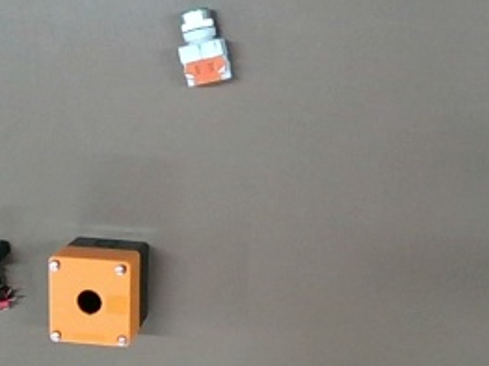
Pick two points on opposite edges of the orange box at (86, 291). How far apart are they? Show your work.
Physical size ~ 8.2 cm
Edges: (49, 290), (146, 294)
Apparent size = sqrt((146 - 49)**2 + (294 - 290)**2) = 97 px
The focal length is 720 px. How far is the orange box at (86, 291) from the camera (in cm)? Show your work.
Depth = focal length * physical size / apparent size = 720 * 8.2 / 97 = 60.9 cm
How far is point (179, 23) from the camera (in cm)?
62.8
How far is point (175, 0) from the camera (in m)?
0.625
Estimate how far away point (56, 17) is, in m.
0.635
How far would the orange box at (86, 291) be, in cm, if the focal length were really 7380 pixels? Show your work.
Depth = focal length * physical size / apparent size = 7380 * 8.2 / 97 = 623.9 cm
